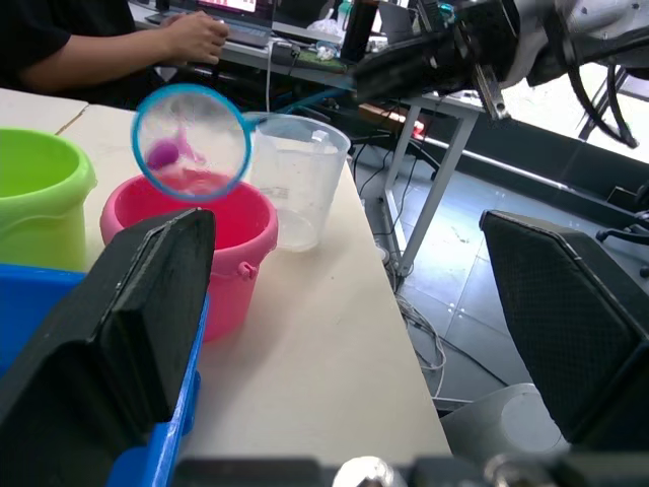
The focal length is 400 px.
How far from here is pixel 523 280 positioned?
80mm

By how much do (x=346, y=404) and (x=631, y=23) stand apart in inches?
12.42

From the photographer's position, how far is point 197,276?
0.284 feet

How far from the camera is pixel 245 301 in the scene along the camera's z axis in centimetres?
30.5

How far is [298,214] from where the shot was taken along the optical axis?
1.329 ft

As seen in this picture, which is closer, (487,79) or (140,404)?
(140,404)

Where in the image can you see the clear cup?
[299,180]

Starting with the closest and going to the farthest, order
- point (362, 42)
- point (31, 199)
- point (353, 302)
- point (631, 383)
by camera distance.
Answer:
point (631, 383), point (31, 199), point (353, 302), point (362, 42)

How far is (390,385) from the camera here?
0.29m

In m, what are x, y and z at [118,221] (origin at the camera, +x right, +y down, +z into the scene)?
(-0.135, -0.016, 0.265)

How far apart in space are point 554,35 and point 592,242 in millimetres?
256

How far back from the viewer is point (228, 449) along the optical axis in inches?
8.93

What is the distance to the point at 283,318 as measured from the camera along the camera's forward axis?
325 mm

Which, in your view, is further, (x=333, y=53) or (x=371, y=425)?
(x=333, y=53)

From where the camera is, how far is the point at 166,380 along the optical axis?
0.07m

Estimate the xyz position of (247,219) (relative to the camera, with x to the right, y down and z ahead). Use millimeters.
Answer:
(-58, -20, 314)

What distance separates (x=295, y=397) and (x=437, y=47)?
0.842 feet

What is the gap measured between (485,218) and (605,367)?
0.161ft
